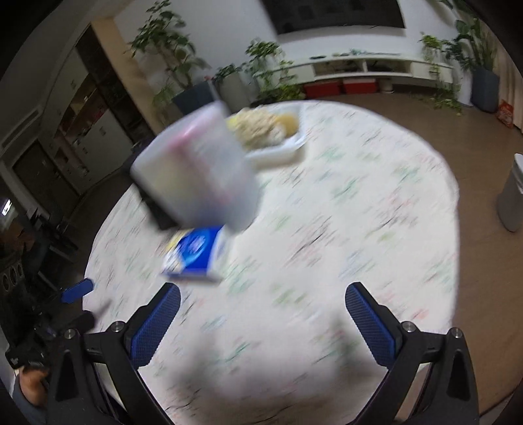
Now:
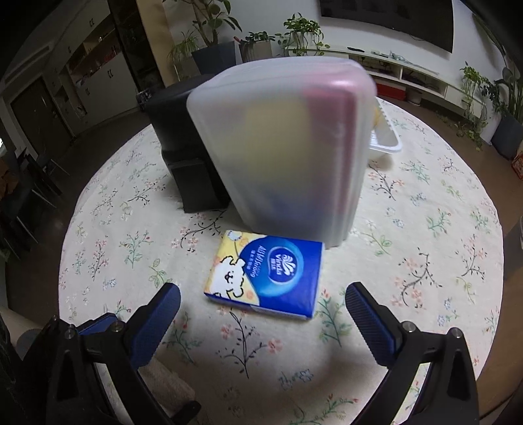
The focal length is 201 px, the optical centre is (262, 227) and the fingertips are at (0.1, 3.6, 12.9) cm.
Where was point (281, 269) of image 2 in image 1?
[194, 247]
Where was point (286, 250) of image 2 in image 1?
[201, 236]
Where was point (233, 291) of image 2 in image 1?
[169, 268]
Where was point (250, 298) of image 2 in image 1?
[177, 270]
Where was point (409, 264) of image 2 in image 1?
[305, 231]
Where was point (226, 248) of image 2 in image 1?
[170, 245]
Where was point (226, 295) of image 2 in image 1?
[167, 270]
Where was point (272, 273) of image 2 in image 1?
[189, 251]
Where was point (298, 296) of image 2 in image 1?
[202, 261]
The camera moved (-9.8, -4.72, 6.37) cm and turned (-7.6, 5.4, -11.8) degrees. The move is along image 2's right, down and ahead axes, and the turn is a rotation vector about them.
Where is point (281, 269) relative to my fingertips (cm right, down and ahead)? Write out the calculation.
In image 1: (194, 247)
Lens distortion: small
With the camera's turn undone = (194, 247) rotated by (7.6, -5.4, 11.8) degrees = (172, 204)
Shift in x = 172 - 281 = -109 px
Pixels from centre = 172 - 262 = -90 px
Depth = (focal length * move right - pixels from centre * move ahead) / shift = (201 * (-9.8) - (-90) * 6.37) / (-109) = (-1969.8 - (-573.3)) / (-109) = -1396.5 / (-109) = 12.8 cm
Right of the camera = (x - centre x) * depth / focal length = (281 - 262) * 12.8 / 201 = 1.2 cm
Down from the camera = (y - centre y) * depth / focal length = (269 - 227) * 12.8 / 201 = 2.7 cm
Offset = (right, down, depth) - fingertips = (1.2, 2.7, 12.8) - (0.1, 3.6, 12.9) = (1.1, -0.9, -0.1) cm
Between the fingers? yes
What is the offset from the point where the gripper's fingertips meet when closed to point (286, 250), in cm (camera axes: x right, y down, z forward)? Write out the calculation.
In image 1: (201, 236)
Lens distortion: small
With the camera's turn undone = (201, 236) rotated by (7.6, -5.4, 11.8) degrees = (181, 194)
Shift in x = 181 - 286 = -105 px
Pixels from centre = 181 - 262 = -81 px
Depth = (focal length * move right - pixels from centre * move ahead) / shift = (201 * (-9.8) - (-81) * 6.37) / (-105) = (-1969.8 - (-515.97)) / (-105) = -1453.83 / (-105) = 13.8 cm
Right of the camera = (x - centre x) * depth / focal length = (286 - 262) * 13.8 / 201 = 1.6 cm
Down from the camera = (y - centre y) * depth / focal length = (250 - 227) * 13.8 / 201 = 1.6 cm
Offset = (right, down, depth) - fingertips = (1.6, 1.6, 13.8) - (0.1, 3.6, 12.9) = (1.5, -2.0, 0.9) cm
Between the fingers? maybe
